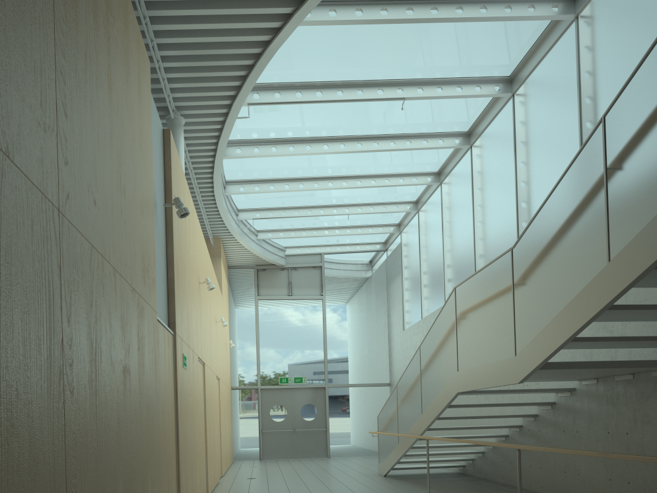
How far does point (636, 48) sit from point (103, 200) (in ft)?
18.7

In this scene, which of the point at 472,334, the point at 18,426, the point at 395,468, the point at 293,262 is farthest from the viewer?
the point at 293,262

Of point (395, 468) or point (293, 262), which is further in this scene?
point (293, 262)

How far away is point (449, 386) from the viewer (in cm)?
671

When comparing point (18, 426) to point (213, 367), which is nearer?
point (18, 426)

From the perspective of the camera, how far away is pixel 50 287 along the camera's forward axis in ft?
7.55

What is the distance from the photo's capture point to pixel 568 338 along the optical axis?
4212 millimetres

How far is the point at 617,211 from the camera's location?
386 centimetres

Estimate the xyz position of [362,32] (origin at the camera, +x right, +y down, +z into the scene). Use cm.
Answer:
(42, -253, 805)

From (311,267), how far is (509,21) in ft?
32.9

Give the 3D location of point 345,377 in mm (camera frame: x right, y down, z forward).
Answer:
(511, 3776, 16311)

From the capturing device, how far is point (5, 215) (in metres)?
1.97

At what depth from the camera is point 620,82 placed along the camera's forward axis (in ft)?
22.2

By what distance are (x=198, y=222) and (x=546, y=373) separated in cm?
544

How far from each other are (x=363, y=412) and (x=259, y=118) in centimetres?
939

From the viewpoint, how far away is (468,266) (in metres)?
10.8

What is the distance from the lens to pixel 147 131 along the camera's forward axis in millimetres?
4877

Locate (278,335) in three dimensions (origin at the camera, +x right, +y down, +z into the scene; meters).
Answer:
(-1.47, 2.54, 16.44)

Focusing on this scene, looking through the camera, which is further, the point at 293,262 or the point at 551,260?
the point at 293,262

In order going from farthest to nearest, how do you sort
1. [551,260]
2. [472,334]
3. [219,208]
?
[219,208] → [472,334] → [551,260]

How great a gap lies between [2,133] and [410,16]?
6.26 meters

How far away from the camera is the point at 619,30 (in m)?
6.90

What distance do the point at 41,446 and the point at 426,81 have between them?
27.2 feet
